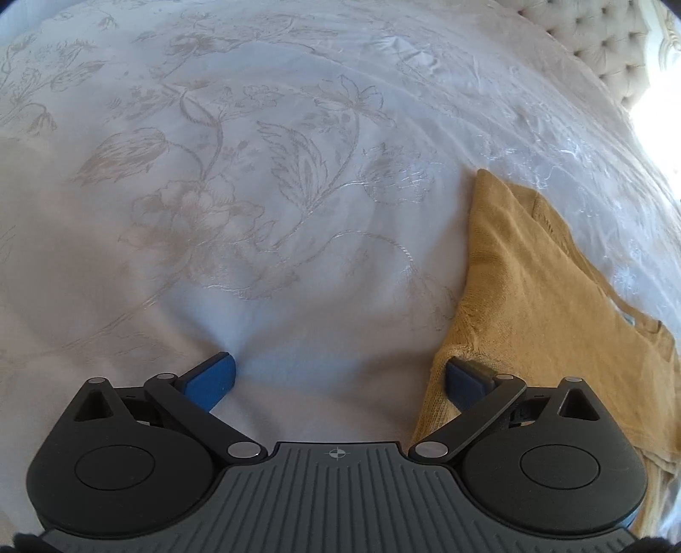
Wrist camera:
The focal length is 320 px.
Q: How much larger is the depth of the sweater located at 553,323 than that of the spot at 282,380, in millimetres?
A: approx. 49 mm
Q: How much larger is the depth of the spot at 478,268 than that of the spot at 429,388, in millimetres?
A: approx. 36 mm
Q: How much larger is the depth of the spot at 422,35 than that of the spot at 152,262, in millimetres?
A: approx. 270 mm
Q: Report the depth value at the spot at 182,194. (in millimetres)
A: approx. 144 mm
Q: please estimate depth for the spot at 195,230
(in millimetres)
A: approx. 140 mm
